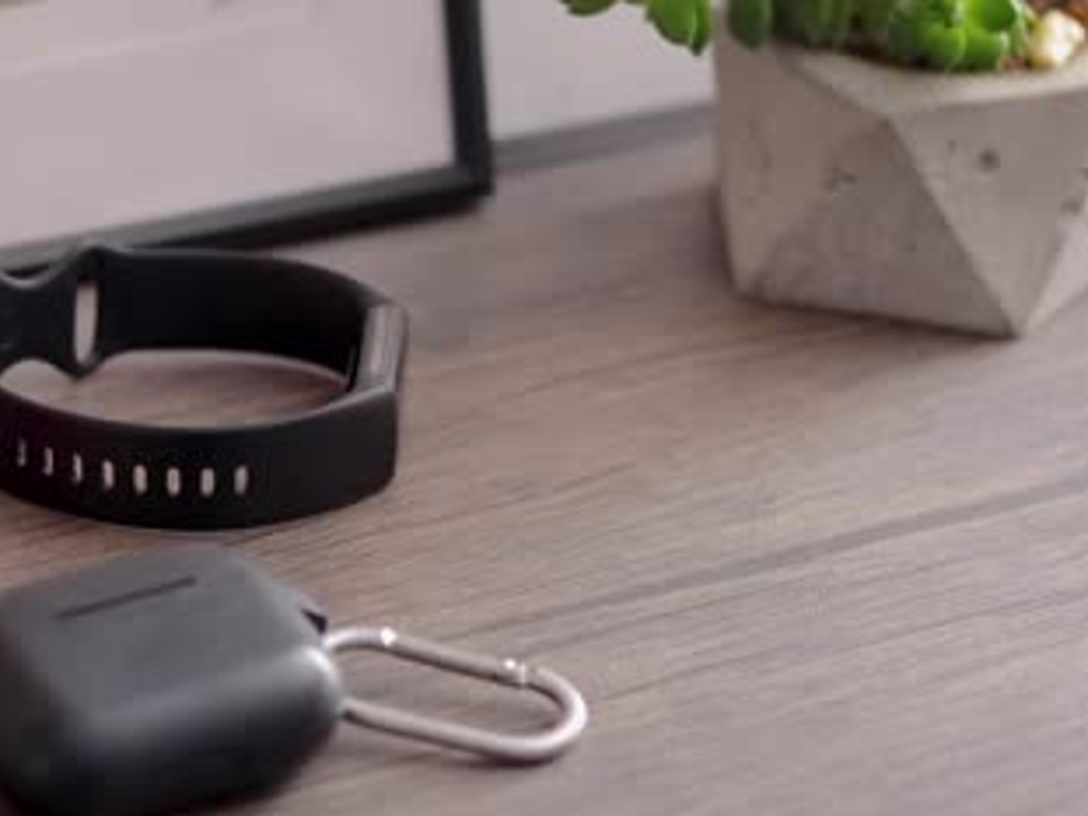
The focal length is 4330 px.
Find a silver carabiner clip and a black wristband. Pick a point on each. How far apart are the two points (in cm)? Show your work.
Silver carabiner clip: at (477, 670), depth ≈ 56.6 cm
Black wristband: at (169, 323), depth ≈ 66.0 cm
Difference in the image plane ≈ 6.5 cm
Depth difference = 66.0 − 56.6 = 9.4 cm
Straight-line distance = √(difference in the image plane² + depth difference²) = √(6.5² + 9.4²) = 11.4 cm
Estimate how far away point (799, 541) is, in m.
0.61
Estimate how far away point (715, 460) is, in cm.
62.9
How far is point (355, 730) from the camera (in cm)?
56.0
